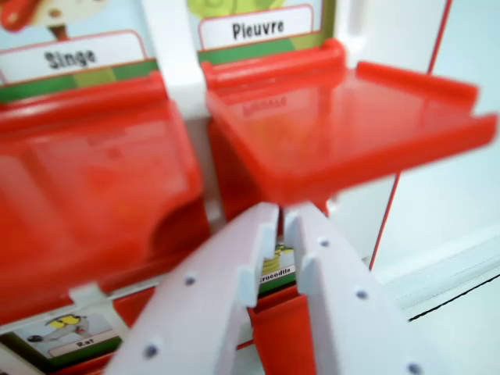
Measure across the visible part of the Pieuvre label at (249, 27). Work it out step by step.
True size ≈ 2.1 cm
Opposite edges: (199, 35), (312, 18)
Size in pixels = √((312 − 199)² + (35 − 18)²) = 114 px
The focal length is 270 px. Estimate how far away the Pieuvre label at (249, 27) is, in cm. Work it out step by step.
Distance = focal length × true size / size in pixels = 270 × 2.1 / 114 = 5.0 cm
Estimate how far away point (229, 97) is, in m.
0.045
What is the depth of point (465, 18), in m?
0.082
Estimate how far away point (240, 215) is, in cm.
6.0
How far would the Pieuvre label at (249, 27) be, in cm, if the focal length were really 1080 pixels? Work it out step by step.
Distance = focal length × true size / size in pixels = 1080 × 2.1 / 114 = 19.9 cm
